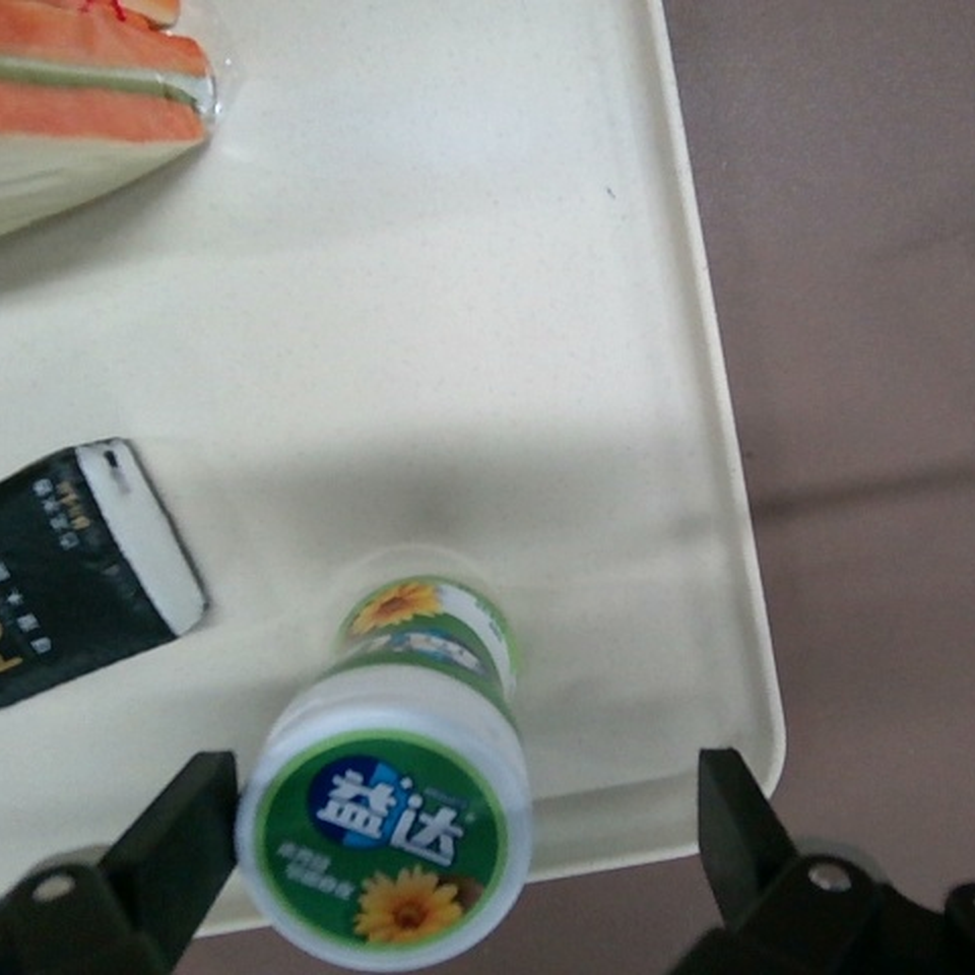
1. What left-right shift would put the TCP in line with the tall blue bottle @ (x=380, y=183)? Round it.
No tall blue bottle in view, so I can't say.
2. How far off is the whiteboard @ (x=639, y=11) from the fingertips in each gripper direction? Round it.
I can't answer that: there isn't a whiteboard in the photo.
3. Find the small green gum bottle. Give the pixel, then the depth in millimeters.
(x=388, y=813), 135 millimeters
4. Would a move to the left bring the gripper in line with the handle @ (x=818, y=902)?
I don't see the handle anywhere in the frame.
